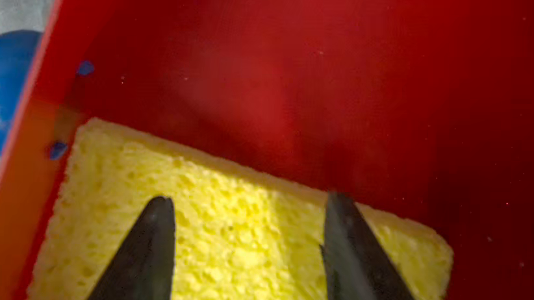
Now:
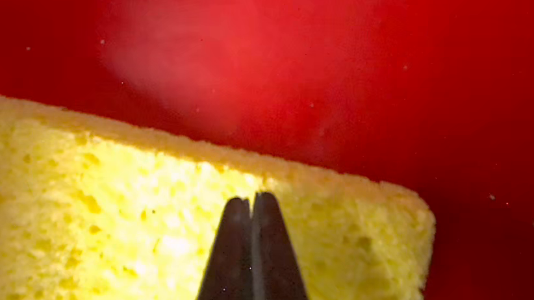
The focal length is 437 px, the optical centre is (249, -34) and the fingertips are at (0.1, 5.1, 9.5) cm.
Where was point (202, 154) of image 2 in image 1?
[270, 183]
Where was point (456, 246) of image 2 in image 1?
[468, 274]
